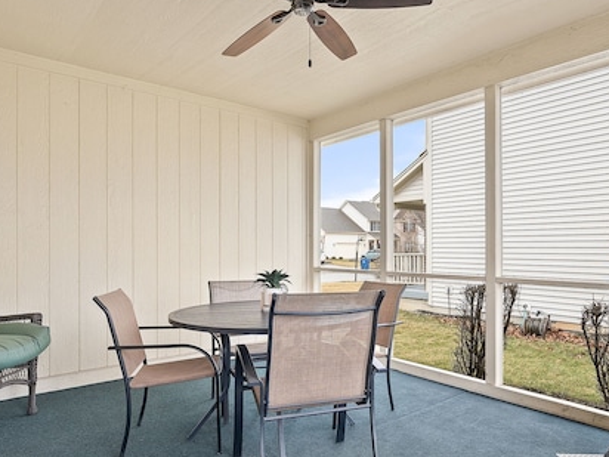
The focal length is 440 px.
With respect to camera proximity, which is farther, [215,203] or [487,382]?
[215,203]

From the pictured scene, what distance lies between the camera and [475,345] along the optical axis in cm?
381

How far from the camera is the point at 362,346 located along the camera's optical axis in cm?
201

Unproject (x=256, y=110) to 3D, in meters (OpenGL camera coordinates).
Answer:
(-0.53, 1.33, -5.07)

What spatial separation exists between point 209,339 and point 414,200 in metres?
2.61

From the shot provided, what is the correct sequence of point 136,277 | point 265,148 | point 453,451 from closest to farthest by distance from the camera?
point 453,451
point 136,277
point 265,148

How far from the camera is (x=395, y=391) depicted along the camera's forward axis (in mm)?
3557

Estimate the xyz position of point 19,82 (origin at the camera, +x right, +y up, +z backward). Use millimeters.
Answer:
(-2277, 1172, -3751)

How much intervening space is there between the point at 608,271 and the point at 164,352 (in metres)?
3.96

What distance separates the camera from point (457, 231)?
4.09 m

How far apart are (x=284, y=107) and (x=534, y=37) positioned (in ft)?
8.71

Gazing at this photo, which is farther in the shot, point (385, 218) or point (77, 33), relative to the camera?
point (385, 218)

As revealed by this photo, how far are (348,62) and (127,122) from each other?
83.3 inches

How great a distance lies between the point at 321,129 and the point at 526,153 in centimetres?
249

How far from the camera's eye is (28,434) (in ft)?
9.45

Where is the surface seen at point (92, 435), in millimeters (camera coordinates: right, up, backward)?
(-1337, -1318, -2826)

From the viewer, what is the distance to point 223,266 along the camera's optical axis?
4.77 metres

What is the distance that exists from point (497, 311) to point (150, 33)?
134 inches

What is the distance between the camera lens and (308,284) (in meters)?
5.42

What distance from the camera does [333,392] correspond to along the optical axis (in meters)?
2.01

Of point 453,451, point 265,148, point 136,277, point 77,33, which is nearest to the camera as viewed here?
point 453,451

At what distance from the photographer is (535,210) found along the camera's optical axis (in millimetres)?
3543
